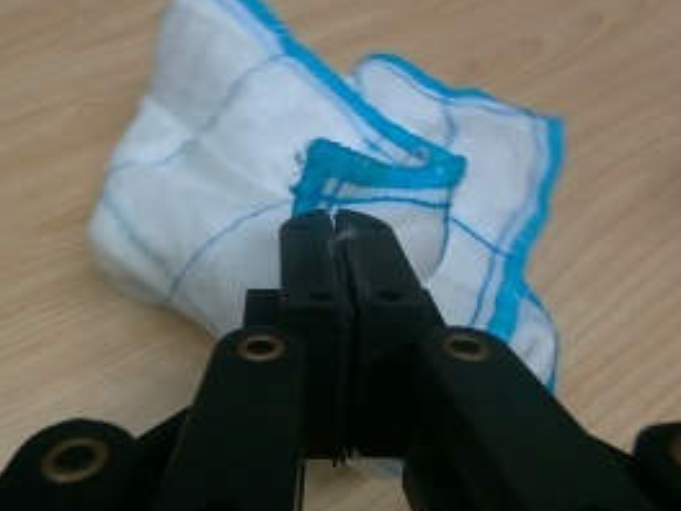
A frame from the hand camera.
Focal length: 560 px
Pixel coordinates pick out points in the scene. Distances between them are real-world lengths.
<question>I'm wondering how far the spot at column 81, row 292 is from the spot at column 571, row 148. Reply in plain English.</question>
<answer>Approximately 8.2 in.</answer>
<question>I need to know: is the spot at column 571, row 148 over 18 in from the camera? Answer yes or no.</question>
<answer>No.</answer>
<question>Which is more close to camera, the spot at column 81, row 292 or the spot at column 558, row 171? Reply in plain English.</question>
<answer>The spot at column 81, row 292 is the nearer one.</answer>
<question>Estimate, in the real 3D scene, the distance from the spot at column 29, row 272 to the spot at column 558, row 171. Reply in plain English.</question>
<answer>roughly 8.3 in</answer>
